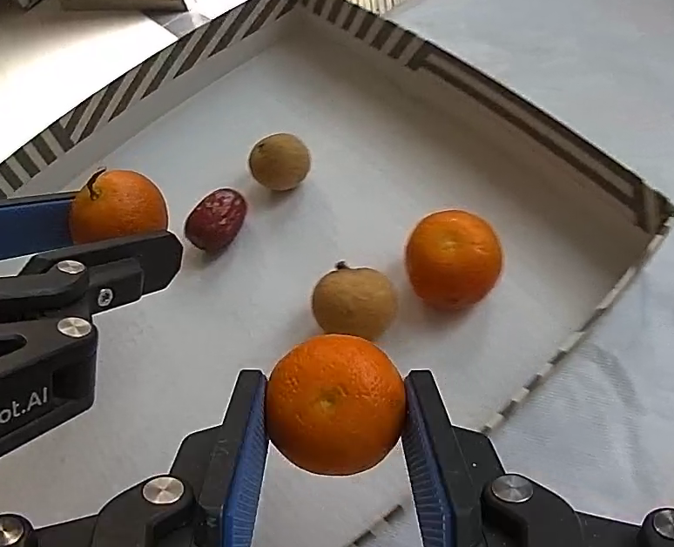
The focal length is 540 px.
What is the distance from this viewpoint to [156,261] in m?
0.152

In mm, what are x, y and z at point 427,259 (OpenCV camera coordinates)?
(29, -4, 172)

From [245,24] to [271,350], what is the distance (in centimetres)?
17.3

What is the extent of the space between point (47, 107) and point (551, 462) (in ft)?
6.279

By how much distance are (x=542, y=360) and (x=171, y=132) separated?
0.202 metres

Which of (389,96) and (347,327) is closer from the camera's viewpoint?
(347,327)

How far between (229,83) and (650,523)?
0.874ft

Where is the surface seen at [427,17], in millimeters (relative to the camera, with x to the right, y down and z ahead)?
(53, -145, 278)

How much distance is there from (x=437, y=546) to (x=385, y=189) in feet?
0.532

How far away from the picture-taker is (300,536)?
157 mm

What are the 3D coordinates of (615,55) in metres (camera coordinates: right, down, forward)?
(0.151, -0.116, 0.244)

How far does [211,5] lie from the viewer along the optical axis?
175.3 cm

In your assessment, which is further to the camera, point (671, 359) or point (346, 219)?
point (346, 219)

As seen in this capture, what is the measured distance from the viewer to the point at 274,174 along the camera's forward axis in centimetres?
21.3

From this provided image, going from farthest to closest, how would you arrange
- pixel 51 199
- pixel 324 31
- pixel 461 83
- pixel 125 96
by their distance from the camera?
pixel 324 31 → pixel 125 96 → pixel 461 83 → pixel 51 199

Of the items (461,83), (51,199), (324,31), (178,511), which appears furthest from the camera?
(324,31)

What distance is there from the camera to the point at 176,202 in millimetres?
233

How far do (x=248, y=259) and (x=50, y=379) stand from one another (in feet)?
0.419

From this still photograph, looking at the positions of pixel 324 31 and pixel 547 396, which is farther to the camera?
pixel 324 31

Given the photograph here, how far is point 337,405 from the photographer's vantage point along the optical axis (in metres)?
0.106

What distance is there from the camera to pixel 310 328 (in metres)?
0.193

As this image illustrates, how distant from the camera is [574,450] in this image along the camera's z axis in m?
0.158

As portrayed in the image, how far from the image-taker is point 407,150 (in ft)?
0.744
